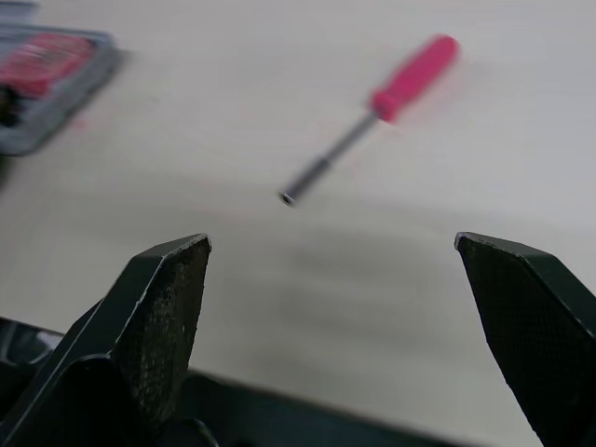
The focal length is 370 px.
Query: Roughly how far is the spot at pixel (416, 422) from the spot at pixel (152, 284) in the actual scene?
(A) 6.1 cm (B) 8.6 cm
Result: (B) 8.6 cm
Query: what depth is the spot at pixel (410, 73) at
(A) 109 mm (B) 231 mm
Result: (B) 231 mm
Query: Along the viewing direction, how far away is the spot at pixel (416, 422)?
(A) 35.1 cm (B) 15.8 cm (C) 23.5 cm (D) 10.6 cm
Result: (D) 10.6 cm
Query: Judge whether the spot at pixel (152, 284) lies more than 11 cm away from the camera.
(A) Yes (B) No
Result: (B) No
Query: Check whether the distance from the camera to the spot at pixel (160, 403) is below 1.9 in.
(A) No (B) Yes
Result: (A) No
